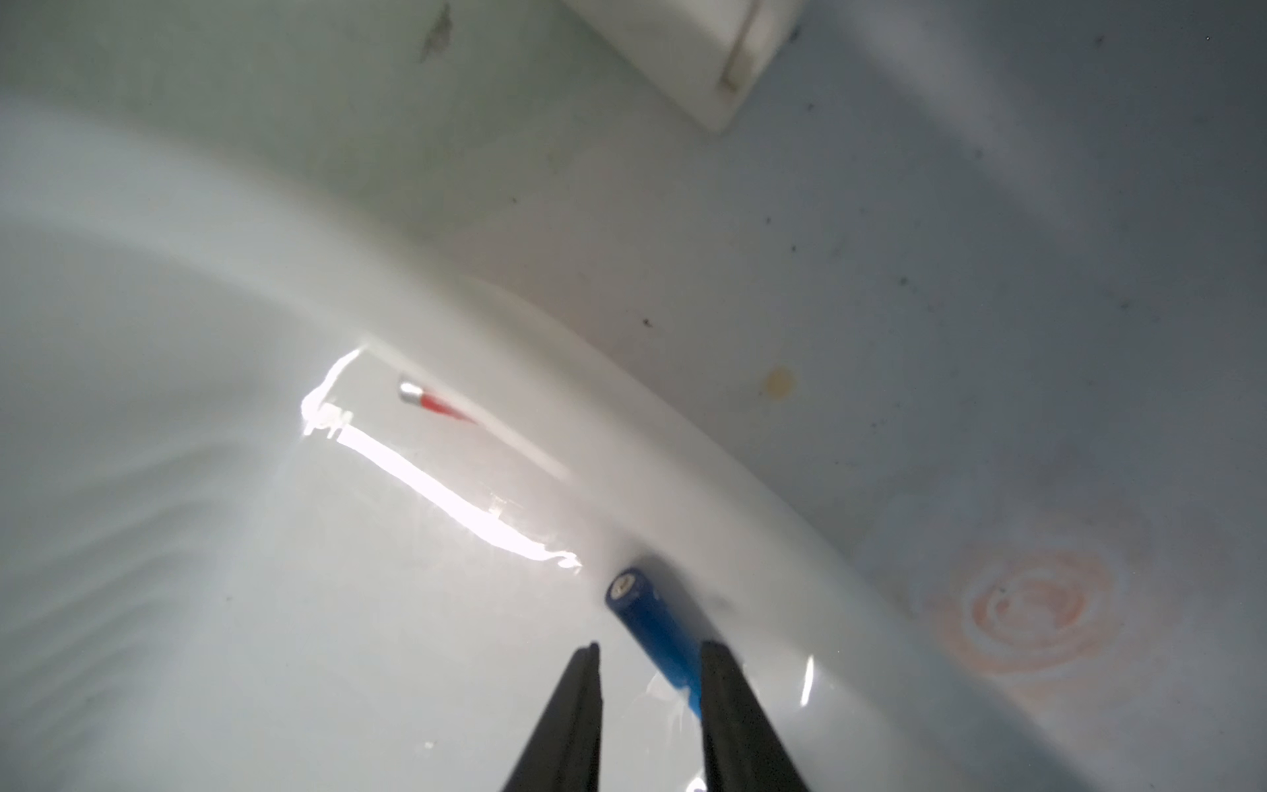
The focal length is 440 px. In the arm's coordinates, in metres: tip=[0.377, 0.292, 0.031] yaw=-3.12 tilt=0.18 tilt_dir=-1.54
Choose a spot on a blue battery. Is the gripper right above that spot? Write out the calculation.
Blue battery: pixel (635, 603)
Spot straight below the gripper: (639, 631)
Offset right in the picture ~ -0.001 m
Offset up in the picture ~ 0.007 m
Picture right, in the arm's axes = (cos(yaw), sin(yaw)) = (cos(-3.12), sin(-3.12)) = (-1.000, -0.022)
Picture up, in the arm's axes = (-sin(yaw), cos(yaw)) = (0.022, -1.000)
Move = offset right * picture right + offset up * picture up = -0.001 * (-1.000, -0.022) + 0.007 * (0.022, -1.000) = (0.001, -0.007) m
Target = tip + move = (0.377, 0.292) + (0.001, -0.007) = (0.378, 0.285) m
Length of the move = sqrt(0.001**2 + (-0.007)**2) = 0.007 m
Lined up (within 0.02 m)? 0.007 < 0.02, so yes
